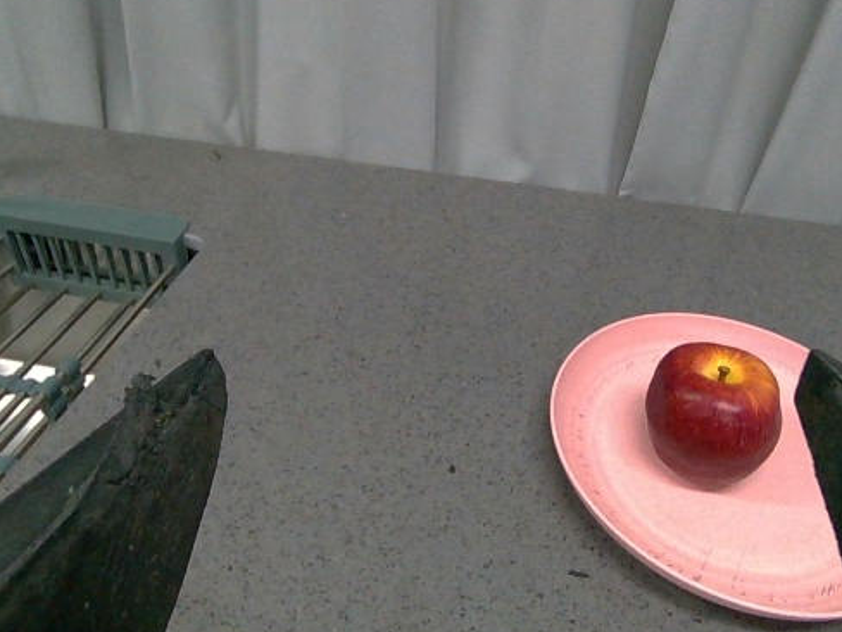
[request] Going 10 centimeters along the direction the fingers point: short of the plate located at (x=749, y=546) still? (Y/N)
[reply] Y
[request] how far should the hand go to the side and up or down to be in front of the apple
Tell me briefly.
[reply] I'd say 14.3 centimeters right and 20.2 centimeters down.
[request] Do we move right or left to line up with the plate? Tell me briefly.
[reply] The answer is right.
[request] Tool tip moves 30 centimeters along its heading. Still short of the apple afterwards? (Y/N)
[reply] N
